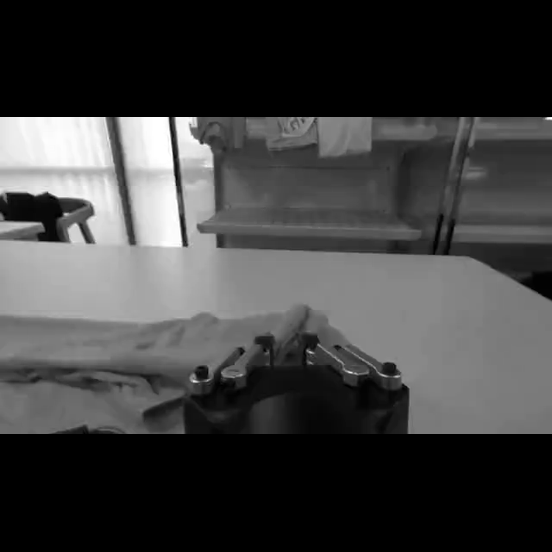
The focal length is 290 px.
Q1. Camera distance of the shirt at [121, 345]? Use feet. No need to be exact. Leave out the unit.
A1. 1

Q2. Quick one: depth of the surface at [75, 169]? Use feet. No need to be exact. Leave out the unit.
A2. 6

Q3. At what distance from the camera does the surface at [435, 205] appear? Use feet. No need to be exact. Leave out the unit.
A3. 4

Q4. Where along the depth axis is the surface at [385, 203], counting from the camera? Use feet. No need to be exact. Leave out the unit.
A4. 5

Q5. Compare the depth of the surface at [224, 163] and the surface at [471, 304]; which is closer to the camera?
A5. surface at [471, 304]

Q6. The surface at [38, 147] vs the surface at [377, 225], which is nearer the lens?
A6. surface at [377, 225]

